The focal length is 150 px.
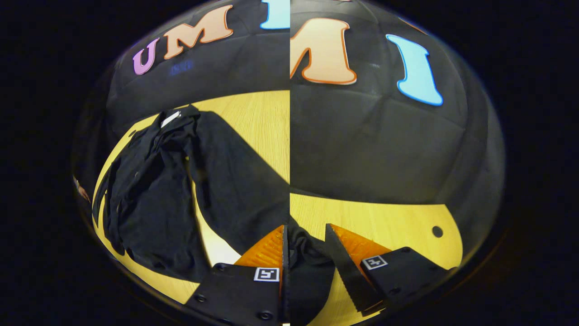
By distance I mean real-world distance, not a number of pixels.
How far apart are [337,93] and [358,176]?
0.274m

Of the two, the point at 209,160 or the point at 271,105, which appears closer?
the point at 209,160

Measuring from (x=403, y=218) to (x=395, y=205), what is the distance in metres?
0.057

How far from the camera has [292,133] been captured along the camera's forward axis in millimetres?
422

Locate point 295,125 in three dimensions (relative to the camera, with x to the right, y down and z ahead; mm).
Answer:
(25, -170, 410)

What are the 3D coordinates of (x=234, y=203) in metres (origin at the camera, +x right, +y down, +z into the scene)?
(-0.097, 0.055, 0.265)

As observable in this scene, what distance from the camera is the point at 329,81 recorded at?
0.318 metres

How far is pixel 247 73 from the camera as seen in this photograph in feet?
1.271

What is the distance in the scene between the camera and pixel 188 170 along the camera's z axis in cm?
29.4

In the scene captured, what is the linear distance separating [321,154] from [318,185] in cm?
11.2

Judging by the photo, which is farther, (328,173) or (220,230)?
(328,173)

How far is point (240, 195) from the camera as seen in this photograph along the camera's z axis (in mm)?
274

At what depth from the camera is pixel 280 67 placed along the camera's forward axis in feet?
1.225

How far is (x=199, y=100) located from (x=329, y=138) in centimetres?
50.3

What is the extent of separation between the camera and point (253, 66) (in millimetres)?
373

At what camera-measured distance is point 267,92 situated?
430mm

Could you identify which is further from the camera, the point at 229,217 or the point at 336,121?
the point at 336,121

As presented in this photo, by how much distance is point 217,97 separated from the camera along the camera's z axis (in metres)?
0.431

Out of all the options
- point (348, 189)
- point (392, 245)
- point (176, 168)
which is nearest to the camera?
point (392, 245)

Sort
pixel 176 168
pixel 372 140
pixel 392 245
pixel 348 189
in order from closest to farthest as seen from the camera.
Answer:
pixel 392 245 < pixel 176 168 < pixel 372 140 < pixel 348 189

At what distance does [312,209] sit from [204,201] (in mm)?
232

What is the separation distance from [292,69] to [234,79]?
0.214 metres

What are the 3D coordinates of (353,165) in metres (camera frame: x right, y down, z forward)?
(0.191, -0.040, 0.398)
